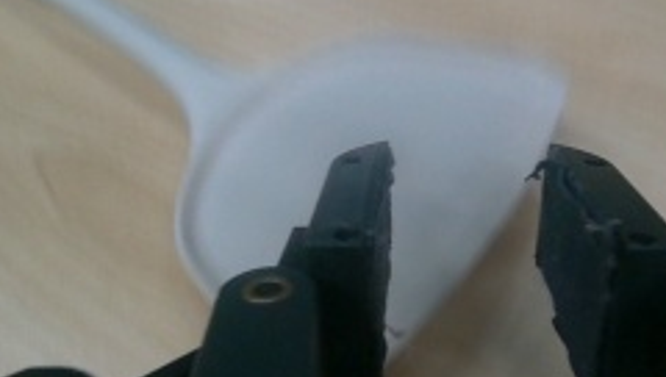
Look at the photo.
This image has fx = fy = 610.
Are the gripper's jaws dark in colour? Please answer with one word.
Yes

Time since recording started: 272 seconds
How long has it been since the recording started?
It has been 272 seconds since the recording started.

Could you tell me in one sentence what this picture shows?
A pale, flat utensil with a handle, resembling a spatula or turner, lies on a light wood-look surface behind the two dark jaws of a gripper.

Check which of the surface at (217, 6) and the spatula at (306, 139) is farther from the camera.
The surface at (217, 6) is further away.

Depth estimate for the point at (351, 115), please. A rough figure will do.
The depth is 20cm.

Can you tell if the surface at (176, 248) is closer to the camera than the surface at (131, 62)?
Yes.

